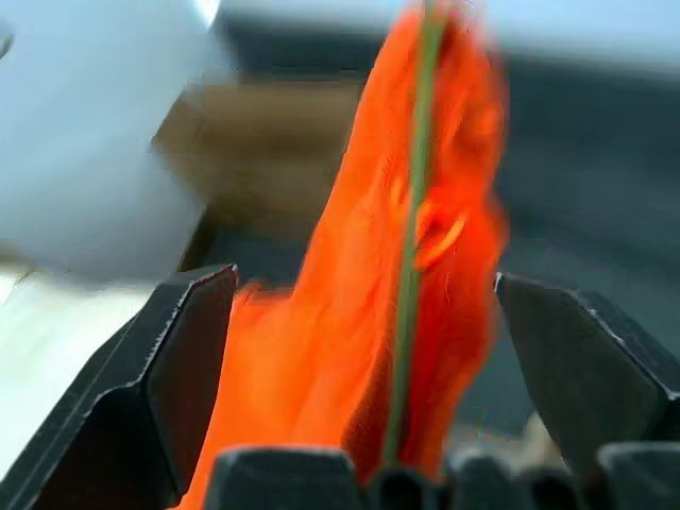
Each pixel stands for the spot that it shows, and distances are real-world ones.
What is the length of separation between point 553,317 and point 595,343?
0.012m

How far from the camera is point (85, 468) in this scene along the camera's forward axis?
0.179 feet

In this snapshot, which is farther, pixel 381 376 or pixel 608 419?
pixel 381 376

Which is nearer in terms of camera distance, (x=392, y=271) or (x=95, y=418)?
(x=95, y=418)

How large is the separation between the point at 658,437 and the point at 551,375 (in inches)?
0.90

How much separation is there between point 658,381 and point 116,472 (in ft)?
0.260

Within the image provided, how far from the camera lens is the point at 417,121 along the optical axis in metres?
0.116

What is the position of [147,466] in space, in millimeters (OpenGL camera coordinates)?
(-29, -33, -65)

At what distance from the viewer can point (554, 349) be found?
8.4cm

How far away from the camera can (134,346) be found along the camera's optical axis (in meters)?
0.066

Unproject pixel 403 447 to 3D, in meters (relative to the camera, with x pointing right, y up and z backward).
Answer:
(0.015, -0.044, -0.094)

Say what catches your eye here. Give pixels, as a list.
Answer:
- wire hanger (410, 244)

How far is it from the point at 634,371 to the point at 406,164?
0.234ft

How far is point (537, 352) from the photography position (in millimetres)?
89

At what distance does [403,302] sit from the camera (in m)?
0.100

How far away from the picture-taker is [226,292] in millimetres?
102

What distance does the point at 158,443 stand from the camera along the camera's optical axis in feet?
0.209
